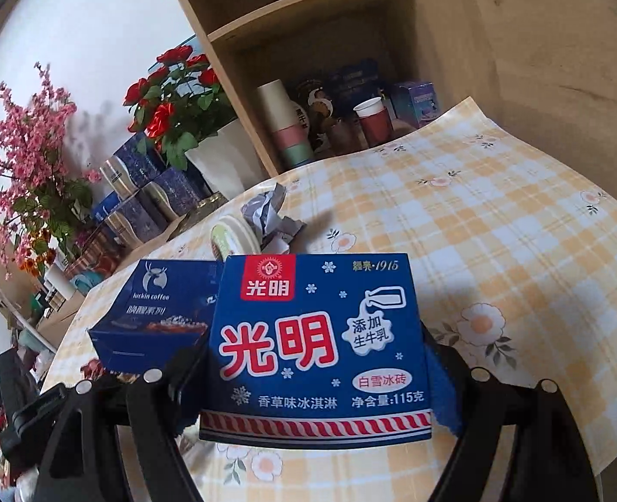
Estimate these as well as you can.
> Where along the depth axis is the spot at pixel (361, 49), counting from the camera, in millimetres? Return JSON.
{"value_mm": 624}
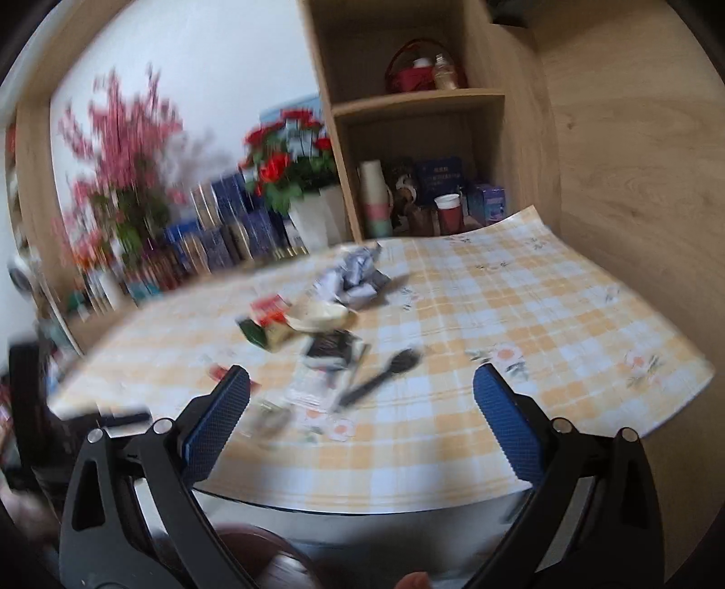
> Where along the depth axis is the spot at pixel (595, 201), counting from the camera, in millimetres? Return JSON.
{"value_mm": 420}
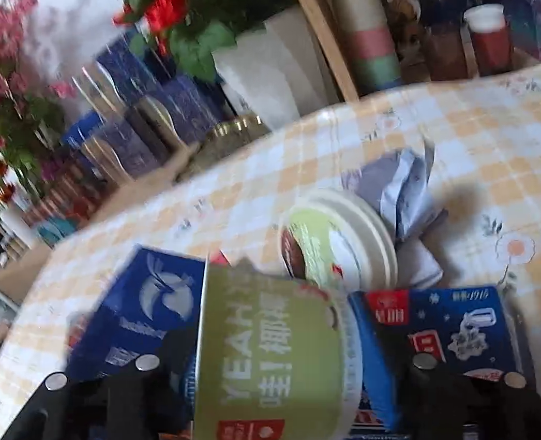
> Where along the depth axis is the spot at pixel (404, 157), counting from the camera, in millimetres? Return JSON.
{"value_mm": 178}
